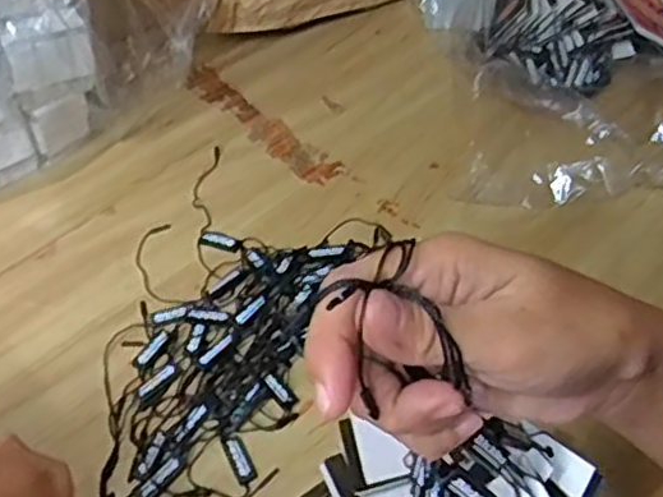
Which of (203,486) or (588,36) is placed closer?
(203,486)

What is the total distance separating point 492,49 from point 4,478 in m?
0.484

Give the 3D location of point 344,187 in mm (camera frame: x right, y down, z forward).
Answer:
(10, -45, 571)

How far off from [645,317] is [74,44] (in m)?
0.467

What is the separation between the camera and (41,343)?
50.3cm

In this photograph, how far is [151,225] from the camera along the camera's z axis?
0.562 metres

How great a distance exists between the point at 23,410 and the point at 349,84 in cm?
33.6

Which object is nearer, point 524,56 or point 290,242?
point 290,242

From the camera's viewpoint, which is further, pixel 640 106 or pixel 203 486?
pixel 640 106

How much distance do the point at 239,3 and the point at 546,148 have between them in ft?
0.954

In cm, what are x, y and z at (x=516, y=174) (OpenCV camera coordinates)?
(13.3, -5.3, 54.3)

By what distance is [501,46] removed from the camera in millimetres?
620

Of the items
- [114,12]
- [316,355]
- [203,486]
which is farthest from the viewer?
[114,12]

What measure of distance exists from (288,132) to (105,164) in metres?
0.137

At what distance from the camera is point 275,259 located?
516mm

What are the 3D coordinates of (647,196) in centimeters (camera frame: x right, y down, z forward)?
(22.4, -3.7, 52.7)

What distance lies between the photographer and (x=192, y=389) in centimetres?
47.0

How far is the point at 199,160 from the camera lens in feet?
1.976

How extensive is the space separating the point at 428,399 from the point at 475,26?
1.647 ft

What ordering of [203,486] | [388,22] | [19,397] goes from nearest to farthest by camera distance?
[203,486] < [19,397] < [388,22]

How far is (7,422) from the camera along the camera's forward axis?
1.539 feet

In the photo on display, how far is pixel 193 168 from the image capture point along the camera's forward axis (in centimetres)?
59.7

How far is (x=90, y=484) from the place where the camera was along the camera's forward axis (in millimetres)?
439
